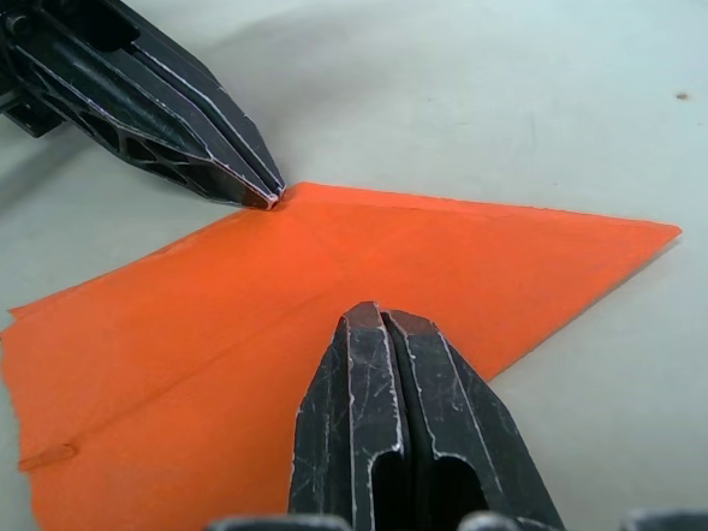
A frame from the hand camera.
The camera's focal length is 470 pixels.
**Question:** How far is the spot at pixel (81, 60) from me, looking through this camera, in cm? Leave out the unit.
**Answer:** 11.4

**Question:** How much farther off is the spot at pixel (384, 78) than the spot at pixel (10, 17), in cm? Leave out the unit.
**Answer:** 5.4

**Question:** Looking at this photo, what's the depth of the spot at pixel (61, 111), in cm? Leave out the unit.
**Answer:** 12.3

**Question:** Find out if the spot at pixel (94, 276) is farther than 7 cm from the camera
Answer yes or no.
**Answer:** yes

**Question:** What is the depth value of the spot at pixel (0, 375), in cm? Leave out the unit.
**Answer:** 10.0

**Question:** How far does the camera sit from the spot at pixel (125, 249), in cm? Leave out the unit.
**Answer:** 12.4

